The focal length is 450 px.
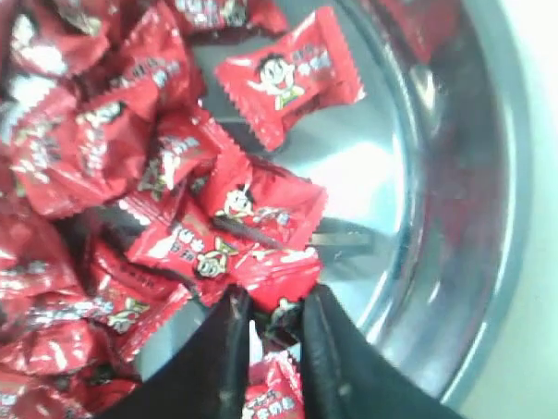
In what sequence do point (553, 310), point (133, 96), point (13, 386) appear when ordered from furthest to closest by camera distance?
point (553, 310) → point (13, 386) → point (133, 96)

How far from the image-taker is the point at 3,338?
15.5 centimetres

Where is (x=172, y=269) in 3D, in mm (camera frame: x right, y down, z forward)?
(-36, 20, 155)

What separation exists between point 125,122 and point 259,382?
0.105 meters

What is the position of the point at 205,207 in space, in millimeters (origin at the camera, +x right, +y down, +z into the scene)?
(-25, -1, 156)

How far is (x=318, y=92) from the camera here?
0.149 m

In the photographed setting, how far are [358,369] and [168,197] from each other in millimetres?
91

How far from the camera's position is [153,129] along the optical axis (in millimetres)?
144

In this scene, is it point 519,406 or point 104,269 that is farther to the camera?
point 519,406

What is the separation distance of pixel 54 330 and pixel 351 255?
0.106m

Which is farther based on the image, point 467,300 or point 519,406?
point 519,406

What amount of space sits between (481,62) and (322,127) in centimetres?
5.5

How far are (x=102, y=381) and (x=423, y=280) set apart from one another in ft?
0.399

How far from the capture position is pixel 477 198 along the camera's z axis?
0.146 metres

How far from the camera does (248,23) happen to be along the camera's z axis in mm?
146

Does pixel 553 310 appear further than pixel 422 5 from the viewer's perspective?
Yes

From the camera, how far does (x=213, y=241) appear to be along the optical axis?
0.155 meters

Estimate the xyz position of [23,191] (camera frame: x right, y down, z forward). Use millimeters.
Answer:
(-77, -6, 138)

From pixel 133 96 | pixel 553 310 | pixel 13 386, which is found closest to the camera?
pixel 133 96

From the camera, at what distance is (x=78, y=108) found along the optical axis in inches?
5.78

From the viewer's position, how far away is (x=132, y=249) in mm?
155

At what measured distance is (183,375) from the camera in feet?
0.245
